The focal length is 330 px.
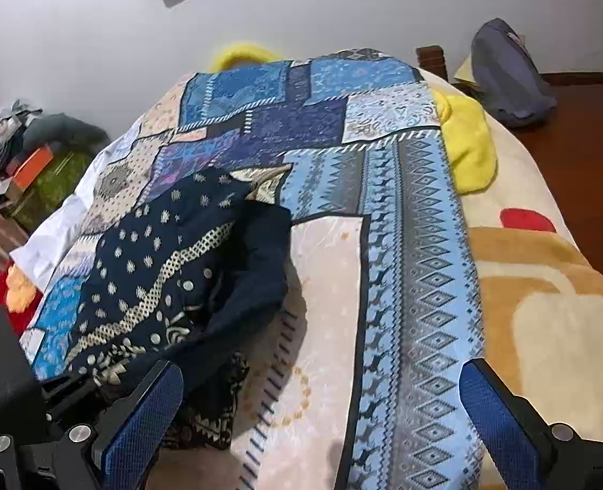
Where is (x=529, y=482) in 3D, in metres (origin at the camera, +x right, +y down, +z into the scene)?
(0.053, 0.055, 0.048)

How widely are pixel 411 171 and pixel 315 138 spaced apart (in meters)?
0.158

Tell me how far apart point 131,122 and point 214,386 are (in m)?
1.738

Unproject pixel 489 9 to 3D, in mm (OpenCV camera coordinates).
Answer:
(792, -1052, 991)

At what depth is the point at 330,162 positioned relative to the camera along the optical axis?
37.5 centimetres

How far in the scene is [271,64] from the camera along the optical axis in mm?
661

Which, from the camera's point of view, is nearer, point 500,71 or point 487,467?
point 487,467

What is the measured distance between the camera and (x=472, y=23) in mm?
1065

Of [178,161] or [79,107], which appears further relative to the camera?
[79,107]

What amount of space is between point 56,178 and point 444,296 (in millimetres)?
1811

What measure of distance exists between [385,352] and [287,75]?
58.6 cm

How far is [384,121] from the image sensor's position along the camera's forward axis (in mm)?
396

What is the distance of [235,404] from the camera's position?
227mm

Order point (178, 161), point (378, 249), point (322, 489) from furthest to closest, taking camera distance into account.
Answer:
point (178, 161)
point (378, 249)
point (322, 489)

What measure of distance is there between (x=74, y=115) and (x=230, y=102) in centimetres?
143.8

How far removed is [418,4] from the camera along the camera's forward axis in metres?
1.049

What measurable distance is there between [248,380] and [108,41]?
167.7cm

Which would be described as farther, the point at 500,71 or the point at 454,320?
the point at 500,71

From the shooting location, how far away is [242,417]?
0.720 ft

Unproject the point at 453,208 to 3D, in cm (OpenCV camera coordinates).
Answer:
(13.5, -3.4, 27.1)

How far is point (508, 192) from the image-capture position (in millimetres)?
328

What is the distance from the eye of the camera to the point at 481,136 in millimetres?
346

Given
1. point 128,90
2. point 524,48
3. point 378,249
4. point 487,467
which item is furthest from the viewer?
point 128,90
